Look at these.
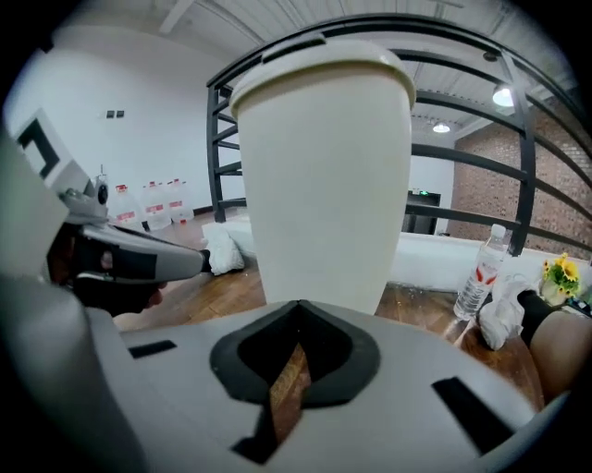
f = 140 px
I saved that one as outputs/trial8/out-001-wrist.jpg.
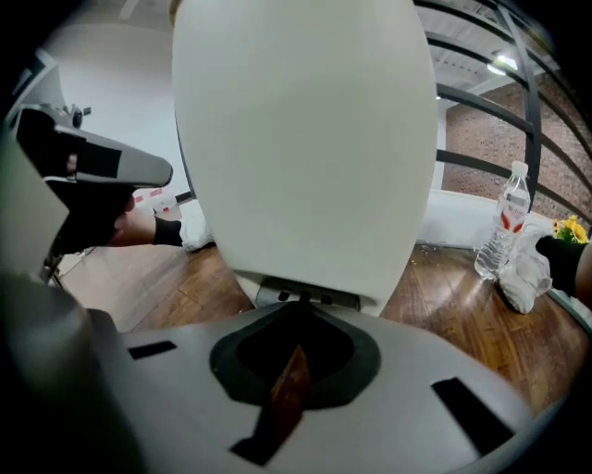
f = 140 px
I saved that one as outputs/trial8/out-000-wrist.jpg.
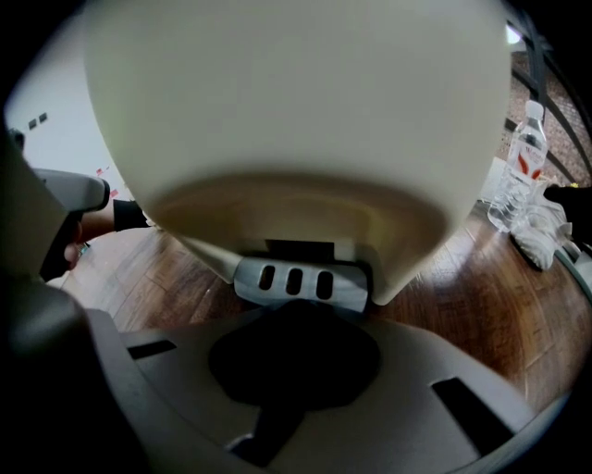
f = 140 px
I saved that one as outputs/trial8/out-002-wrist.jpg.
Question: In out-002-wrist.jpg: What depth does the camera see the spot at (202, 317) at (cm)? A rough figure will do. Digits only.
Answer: 11

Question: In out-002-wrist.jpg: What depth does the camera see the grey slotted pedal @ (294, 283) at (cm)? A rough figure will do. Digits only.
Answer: 11

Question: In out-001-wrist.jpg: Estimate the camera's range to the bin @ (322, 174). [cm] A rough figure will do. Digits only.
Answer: 11

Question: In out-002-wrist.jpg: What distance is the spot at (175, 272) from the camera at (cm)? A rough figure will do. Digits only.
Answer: 15

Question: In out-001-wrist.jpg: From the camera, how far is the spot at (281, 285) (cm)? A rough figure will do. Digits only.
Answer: 18

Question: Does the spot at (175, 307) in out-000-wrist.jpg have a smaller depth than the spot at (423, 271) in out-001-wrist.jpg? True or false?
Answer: true

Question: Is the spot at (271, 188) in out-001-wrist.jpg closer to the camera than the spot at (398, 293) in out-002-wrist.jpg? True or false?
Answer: false

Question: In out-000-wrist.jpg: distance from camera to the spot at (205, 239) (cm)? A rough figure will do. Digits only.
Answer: 34

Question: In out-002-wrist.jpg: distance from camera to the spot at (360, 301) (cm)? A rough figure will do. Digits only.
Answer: 10

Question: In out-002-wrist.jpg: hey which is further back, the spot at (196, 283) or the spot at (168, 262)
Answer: spot at (168, 262)

